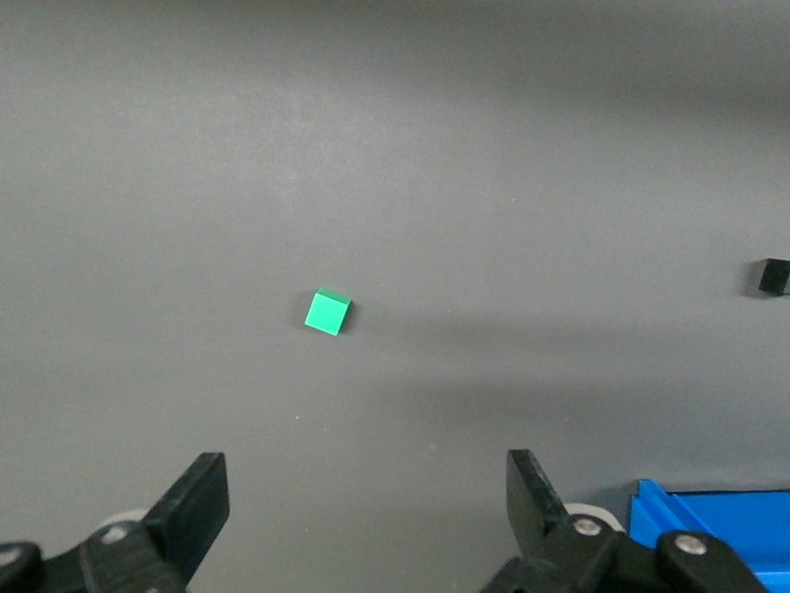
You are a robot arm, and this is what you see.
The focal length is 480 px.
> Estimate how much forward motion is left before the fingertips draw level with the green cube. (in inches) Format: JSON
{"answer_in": 13.1}
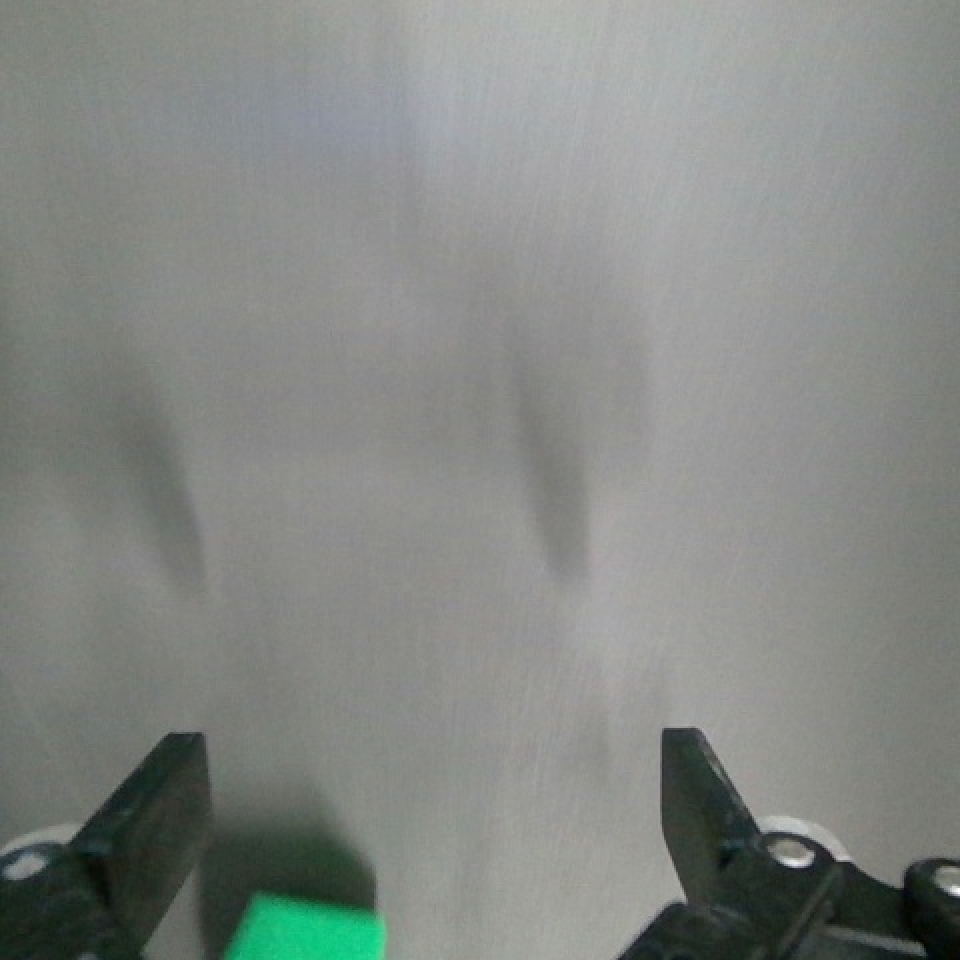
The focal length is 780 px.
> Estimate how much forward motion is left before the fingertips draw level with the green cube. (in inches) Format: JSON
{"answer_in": 0.9}
